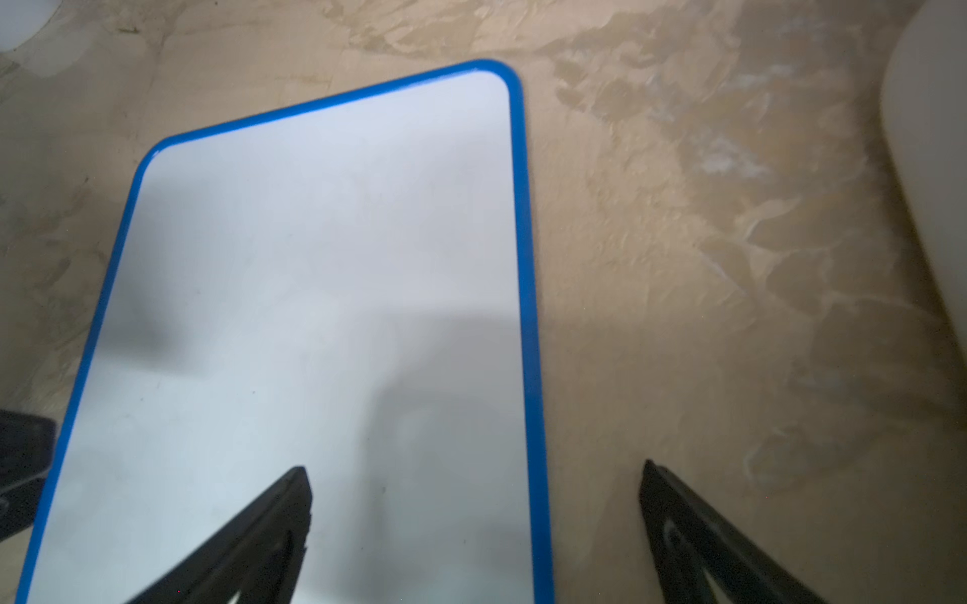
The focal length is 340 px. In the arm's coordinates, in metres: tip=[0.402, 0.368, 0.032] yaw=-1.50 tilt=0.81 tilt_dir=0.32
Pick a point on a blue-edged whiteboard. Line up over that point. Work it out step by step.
Blue-edged whiteboard: at (314, 328)
Going straight down, the gripper lands at: (493, 481)
Gap right in the picture ≈ -0.076 m
Gap up in the picture ≈ 0.050 m
Picture right, in the arm's axes = (cos(yaw), sin(yaw)) = (cos(-1.50), sin(-1.50)) = (0.071, -0.997)
Picture up, in the arm's axes = (-sin(yaw), cos(yaw)) = (0.997, 0.071)
Move = gap right · picture right + gap up · picture up = -0.076 · (0.071, -0.997) + 0.050 · (0.997, 0.071) = (0.044, 0.079) m
New position = tip + move = (0.402, 0.368) + (0.044, 0.079) = (0.446, 0.447) m
Length of the move = √(0.044² + 0.079²) = 0.090 m
Lined up to begin with (within 0.02 m)? 0.090 ≥ 0.02, so no
